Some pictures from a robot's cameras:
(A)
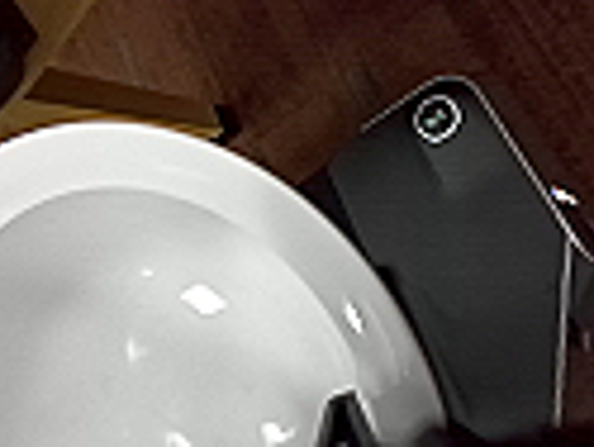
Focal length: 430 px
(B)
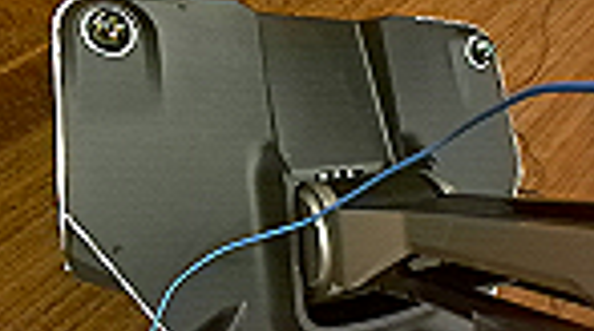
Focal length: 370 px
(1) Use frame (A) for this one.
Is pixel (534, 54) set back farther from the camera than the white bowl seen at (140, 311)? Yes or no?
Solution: yes
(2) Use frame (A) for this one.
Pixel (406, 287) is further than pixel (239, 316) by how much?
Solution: Around 0.367 m, I think.
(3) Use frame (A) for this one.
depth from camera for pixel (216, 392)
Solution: It's about 0.170 m away.
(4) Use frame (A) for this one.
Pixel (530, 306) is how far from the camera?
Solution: Somewhere near 0.448 m.
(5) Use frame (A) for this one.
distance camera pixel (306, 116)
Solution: Looks like 0.965 m.
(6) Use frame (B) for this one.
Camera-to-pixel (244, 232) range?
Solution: I'd estimate 0.405 m.
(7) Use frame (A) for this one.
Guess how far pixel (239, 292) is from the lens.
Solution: Its depth is about 0.170 m.
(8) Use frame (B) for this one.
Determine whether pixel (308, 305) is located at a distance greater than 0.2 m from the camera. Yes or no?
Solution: yes
